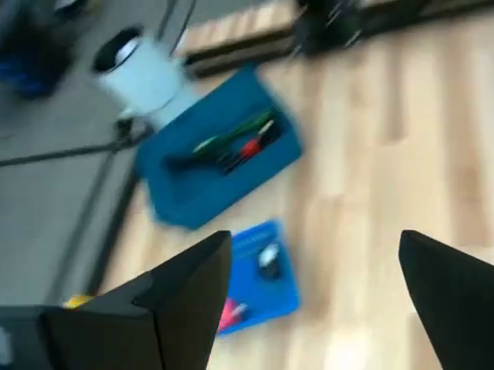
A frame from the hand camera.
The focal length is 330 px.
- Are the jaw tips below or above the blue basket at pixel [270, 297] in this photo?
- Above
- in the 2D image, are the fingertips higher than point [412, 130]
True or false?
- False
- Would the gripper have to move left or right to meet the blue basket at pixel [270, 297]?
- Left
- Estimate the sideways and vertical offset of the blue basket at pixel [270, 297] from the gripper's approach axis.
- 3.4 cm to the left / 22.8 cm down
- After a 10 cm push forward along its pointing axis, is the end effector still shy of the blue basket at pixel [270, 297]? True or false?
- True
